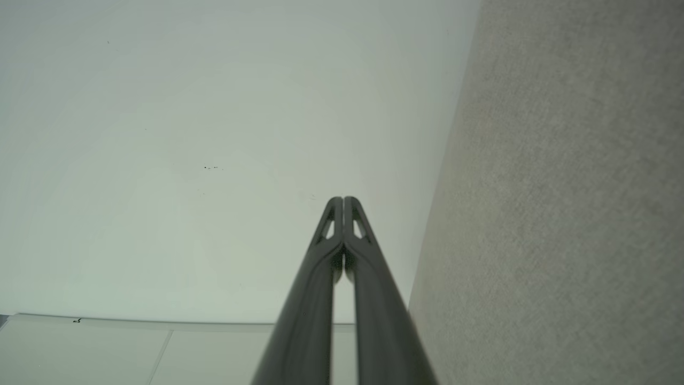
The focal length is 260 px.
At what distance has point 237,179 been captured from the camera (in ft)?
2.121

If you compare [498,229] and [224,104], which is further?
[224,104]

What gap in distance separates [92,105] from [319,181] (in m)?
0.526

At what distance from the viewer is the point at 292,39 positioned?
484 millimetres

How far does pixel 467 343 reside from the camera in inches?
10.69

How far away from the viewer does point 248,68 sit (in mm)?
512

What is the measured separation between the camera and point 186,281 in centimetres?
84.6

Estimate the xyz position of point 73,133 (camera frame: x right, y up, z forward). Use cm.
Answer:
(-62.0, 13.0, 57.6)

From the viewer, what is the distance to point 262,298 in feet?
2.919

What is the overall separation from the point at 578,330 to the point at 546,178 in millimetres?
92

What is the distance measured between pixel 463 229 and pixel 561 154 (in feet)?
0.480

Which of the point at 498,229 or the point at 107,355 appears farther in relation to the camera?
the point at 107,355

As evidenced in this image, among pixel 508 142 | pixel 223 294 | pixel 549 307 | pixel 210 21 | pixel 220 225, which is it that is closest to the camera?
pixel 549 307

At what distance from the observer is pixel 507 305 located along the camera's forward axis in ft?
0.677

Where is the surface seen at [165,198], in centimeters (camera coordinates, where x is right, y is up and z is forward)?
(-46.1, -2.1, 67.6)

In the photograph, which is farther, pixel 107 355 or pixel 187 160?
pixel 107 355

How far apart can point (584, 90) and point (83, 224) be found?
1.062 metres

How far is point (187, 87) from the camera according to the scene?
530 mm

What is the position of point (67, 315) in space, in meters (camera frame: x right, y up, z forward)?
(-1.039, -0.475, 0.927)

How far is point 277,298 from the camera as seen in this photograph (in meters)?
0.888

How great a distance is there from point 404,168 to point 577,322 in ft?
1.642

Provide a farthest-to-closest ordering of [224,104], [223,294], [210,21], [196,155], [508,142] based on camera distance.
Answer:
[223,294]
[196,155]
[224,104]
[210,21]
[508,142]

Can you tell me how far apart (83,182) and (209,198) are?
32.5 centimetres
